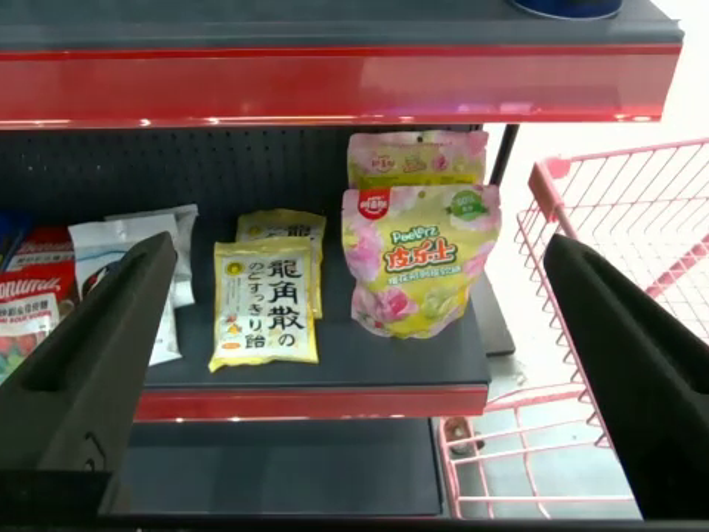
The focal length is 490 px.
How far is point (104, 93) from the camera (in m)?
0.261
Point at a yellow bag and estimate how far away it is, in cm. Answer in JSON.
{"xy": [265, 325], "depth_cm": 60.0}
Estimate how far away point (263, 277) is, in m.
0.640
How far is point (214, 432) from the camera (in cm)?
92.7
